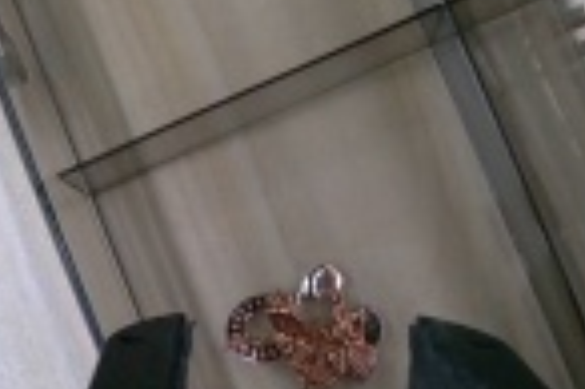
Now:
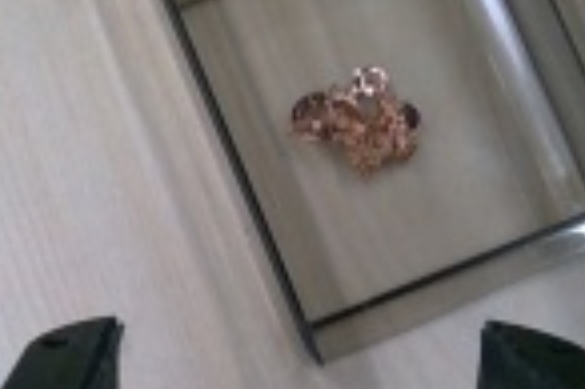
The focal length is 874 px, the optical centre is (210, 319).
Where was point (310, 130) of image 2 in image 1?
[250, 346]
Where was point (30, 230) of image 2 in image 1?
out of view
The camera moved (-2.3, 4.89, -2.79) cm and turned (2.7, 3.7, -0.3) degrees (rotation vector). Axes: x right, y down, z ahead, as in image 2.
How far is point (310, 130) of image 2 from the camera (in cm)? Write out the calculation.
In image 1: (250, 346)
Lens distortion: small
Corrected for the turn = (250, 346) rotated by (-2.7, -3.7, 0.3) degrees = (193, 387)
Shift in y = 387 − 130 = 257 px
Pixels from centre = 387 − 319 = 68 px
Depth = (focal length × move down − pixels from centre × move ahead) / shift = (874 × 4.89 − 68 × (-2.79)) / 257 = (4273.86 − (-189.72)) / 257 = 4463.58 / 257 = 17.4 cm
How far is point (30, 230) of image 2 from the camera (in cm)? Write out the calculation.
In image 1: out of view, so can't triangulate
Depth by eye ≈ 17.9 cm
